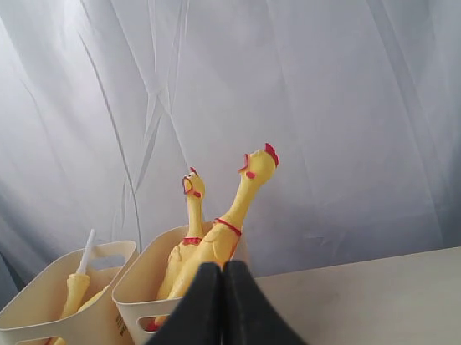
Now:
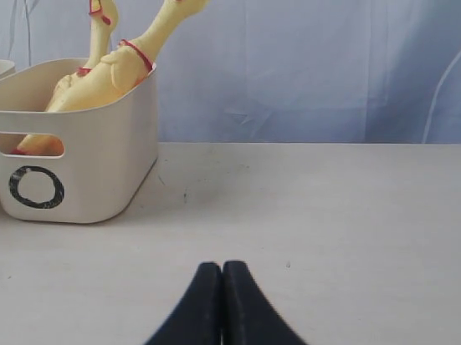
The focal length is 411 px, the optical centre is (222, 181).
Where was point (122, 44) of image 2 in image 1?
[216, 222]
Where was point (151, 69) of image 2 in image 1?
[240, 234]
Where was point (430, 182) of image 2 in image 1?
out of view
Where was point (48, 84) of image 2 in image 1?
[164, 256]
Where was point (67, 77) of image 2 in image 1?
[176, 247]
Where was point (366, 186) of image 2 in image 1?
[453, 300]
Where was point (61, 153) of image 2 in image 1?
hidden
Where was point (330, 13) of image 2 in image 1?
[377, 144]
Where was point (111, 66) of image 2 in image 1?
[212, 243]
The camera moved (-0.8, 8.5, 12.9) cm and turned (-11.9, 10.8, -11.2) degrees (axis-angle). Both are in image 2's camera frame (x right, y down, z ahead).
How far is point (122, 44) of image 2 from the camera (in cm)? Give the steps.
Match in image 1: (216, 222)
Lens distortion: small
With the camera's turn undone = (216, 222) rotated by (11.9, -10.8, 11.2) degrees = (138, 127)
Parallax in y = 127 − 44 = 83 px
Pixels from centre = 127 − 181 = -54 px
Depth = (focal length × move down − pixels from centre × move ahead) / parallax = (411 × 8.5 − (-54) × 12.9) / 83 = (3493.5 − (-696.6)) / 83 = 4190.1 / 83 = 50.5 cm
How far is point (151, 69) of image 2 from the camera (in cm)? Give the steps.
Match in image 1: (240, 234)
Lens distortion: small
With the camera's turn undone = (240, 234) rotated by (11.9, -10.8, 11.2) degrees = (160, 144)
Parallax in y = 144 − 69 = 75 px
Pixels from centre = 144 − 181 = -37 px
Depth = (focal length × move down − pixels from centre × move ahead) / parallax = (411 × 8.5 − (-37) × 12.9) / 75 = (3493.5 − (-477.3)) / 75 = 3970.8 / 75 = 52.9 cm
